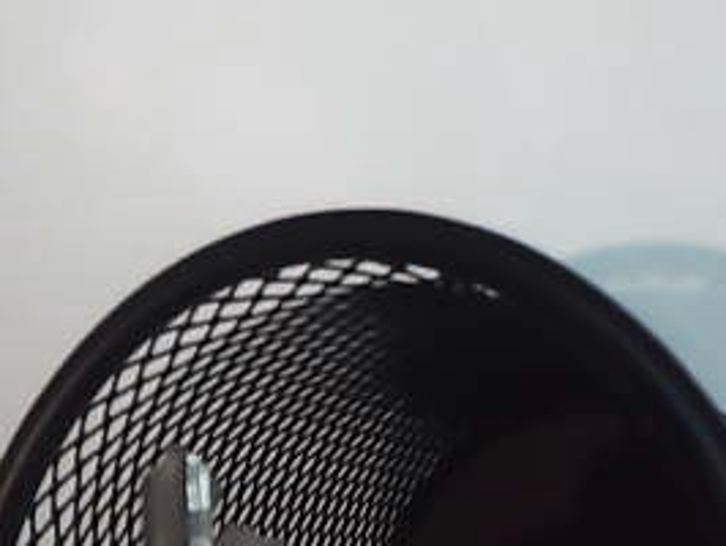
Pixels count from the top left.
Q: Depth comparison between pixel (369, 64) and pixel (388, 443): which is farther? Tell me briefly.
A: Between pixel (369, 64) and pixel (388, 443), the more distant from the lens is pixel (369, 64).
Q: Depth comparison between pixel (219, 156) and pixel (721, 176): which is farther? Tell me briefly.
A: Between pixel (219, 156) and pixel (721, 176), the more distant from the lens is pixel (219, 156).
Q: Depth comparison between pixel (604, 364) and pixel (12, 413): which is farther? Tell me briefly.
A: Between pixel (604, 364) and pixel (12, 413), the more distant from the lens is pixel (12, 413).
Q: Say how far pixel (604, 364) is from pixel (249, 170). Tell me briefly.
A: The estimated distance from pixel (249, 170) to pixel (604, 364) is 15.5 centimeters.
Q: What distance is pixel (249, 170) from the camera at? Tell me briefly.
A: Pixel (249, 170) sits 26.3 centimeters from the camera.
Q: Taking depth into account, what's the distance between pixel (219, 156) and pixel (12, 413)? Tell me briefly.
A: The actual distance between pixel (219, 156) and pixel (12, 413) is close to 7.4 centimeters.
